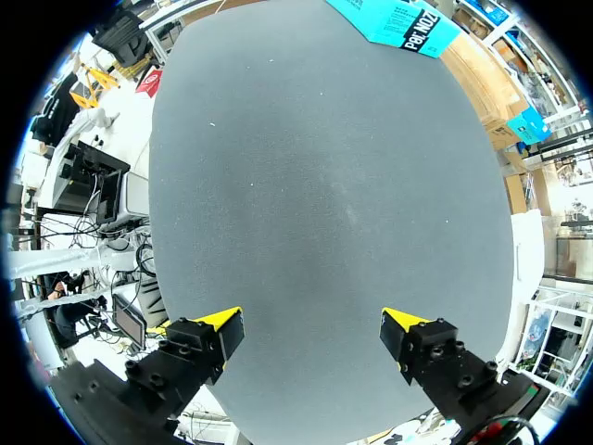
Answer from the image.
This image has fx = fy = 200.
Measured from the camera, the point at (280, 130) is 227 mm away.
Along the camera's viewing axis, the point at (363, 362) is 231 mm out.
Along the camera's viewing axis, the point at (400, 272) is 237 mm out.
